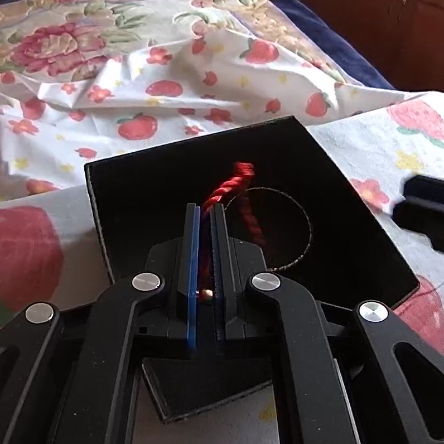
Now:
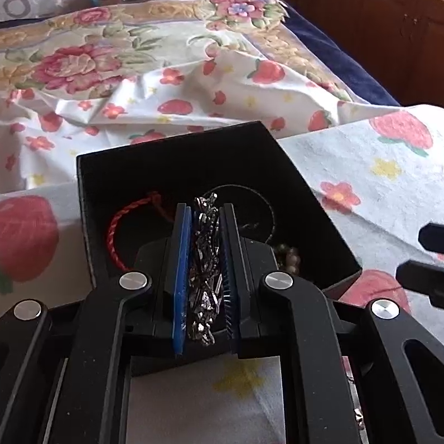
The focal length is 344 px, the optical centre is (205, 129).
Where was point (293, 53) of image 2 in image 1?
[282, 31]
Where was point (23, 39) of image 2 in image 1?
[1, 19]
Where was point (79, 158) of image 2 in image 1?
[88, 166]
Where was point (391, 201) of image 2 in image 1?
hidden
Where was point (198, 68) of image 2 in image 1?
[186, 47]
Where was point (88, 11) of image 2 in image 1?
out of view
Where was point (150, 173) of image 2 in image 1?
[170, 179]
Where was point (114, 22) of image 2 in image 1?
out of view
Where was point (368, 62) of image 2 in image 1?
[354, 41]
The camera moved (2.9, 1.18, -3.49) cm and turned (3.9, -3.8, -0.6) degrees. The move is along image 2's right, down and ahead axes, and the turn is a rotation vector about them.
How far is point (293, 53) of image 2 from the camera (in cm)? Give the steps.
Match in image 1: (282, 31)
Lens distortion: small
Corrected for the turn = (282, 31) rotated by (-3.9, 3.8, 0.6) degrees = (306, 55)
Shift in x = 306 - 293 = 13 px
Pixels from centre = 306 - 205 = 101 px
Depth = (focal length × move right - pixels from centre × move ahead) / shift = (344 × 2.9 - 101 × (-3.49)) / 13 = (997.6 - (-352.49)) / 13 = 1350.09 / 13 = 103.9 cm
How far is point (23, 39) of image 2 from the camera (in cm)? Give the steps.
Match in image 1: (1, 19)
Lens distortion: too large to triangulate
Depth by eye ≈ 105.5 cm
